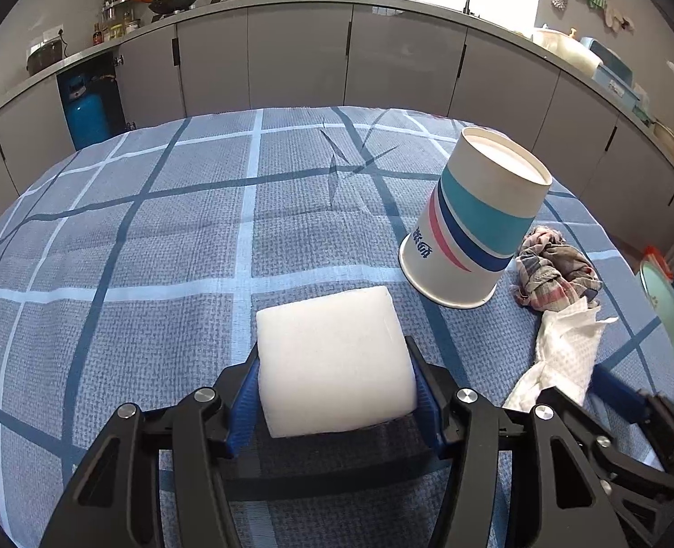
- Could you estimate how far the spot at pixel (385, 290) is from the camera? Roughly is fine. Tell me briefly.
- I'd estimate 0.11 m.
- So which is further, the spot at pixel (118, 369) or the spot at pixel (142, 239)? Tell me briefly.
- Probably the spot at pixel (142, 239).
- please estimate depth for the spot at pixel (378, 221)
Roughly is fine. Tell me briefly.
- Its depth is about 0.18 m.
